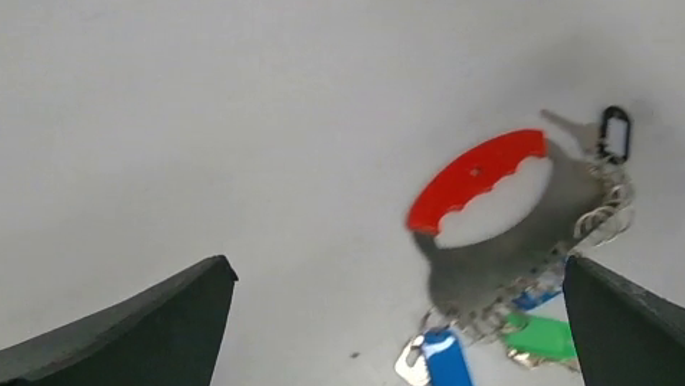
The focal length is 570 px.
select one, left or right: which side of the blue-capped key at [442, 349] is the small black clip on in the picture?
A) right B) left
A)
On the screen, to get to the blue-capped key, which vertical direction does the small black clip need to take?
A) up B) down
B)
